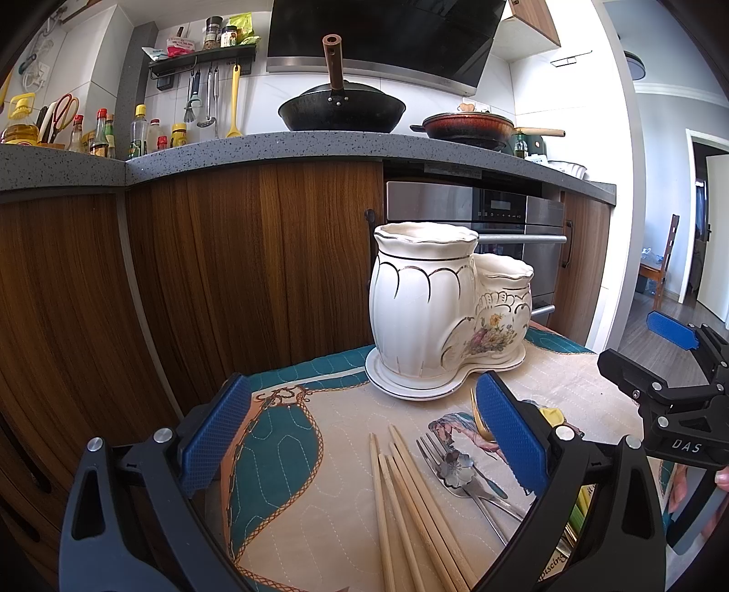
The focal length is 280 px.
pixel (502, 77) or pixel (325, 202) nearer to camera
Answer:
pixel (325, 202)
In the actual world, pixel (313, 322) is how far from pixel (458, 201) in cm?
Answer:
~37.8 centimetres
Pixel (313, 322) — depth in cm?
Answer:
~51.7 centimetres
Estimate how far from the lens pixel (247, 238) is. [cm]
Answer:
~42.8 centimetres
